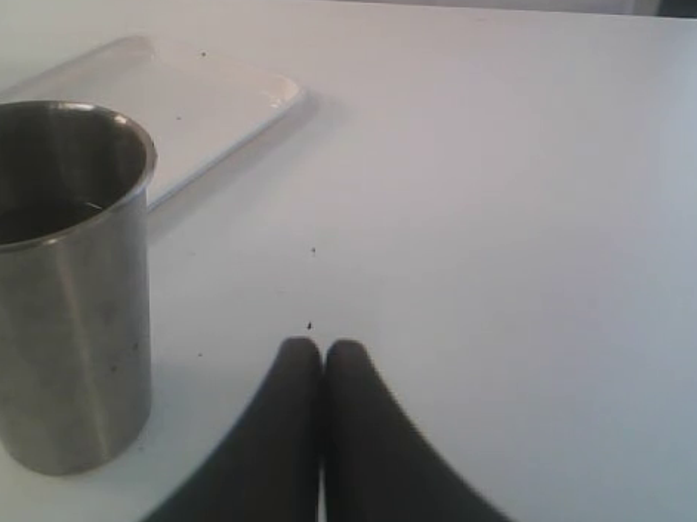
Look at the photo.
Any idea how far point (546, 15) is from point (641, 500), in inches? -> About 21.0 inches
Tell me which of point (573, 207) and point (199, 283) is more distant from the lens. -> Point (573, 207)
how far between point (199, 283) and point (375, 303)
Use inches. -> About 3.7 inches
Range to point (641, 500), in inches? -> About 11.5 inches
